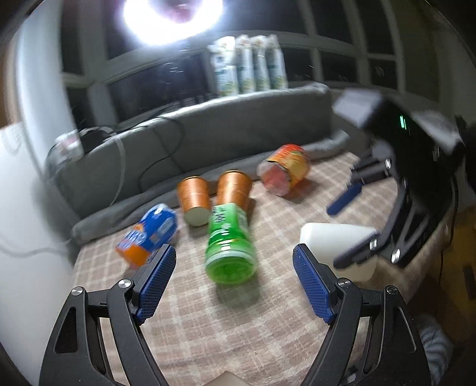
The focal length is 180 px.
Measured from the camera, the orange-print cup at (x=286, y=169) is 13.2 inches away.
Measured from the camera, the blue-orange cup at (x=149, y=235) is 10.8 inches away.
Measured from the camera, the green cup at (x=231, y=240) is 8.8 inches away.
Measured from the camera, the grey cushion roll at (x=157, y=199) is 15.8 inches away.
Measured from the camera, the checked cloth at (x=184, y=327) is 7.4 inches away.
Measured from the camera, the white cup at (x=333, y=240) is 6.8 inches away.
